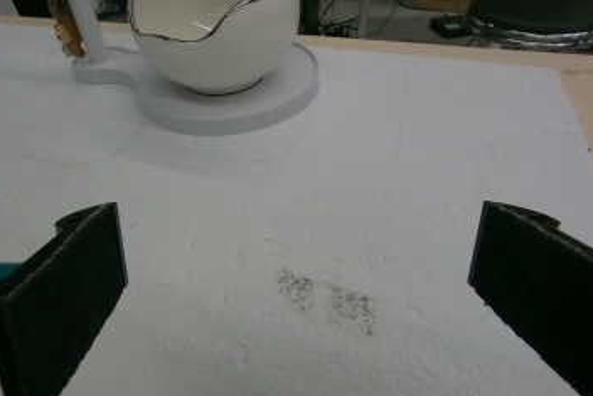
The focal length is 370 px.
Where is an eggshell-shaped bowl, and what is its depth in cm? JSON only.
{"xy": [214, 44], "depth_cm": 24.9}
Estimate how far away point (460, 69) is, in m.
0.338
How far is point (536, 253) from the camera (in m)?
0.074
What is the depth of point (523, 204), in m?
0.218
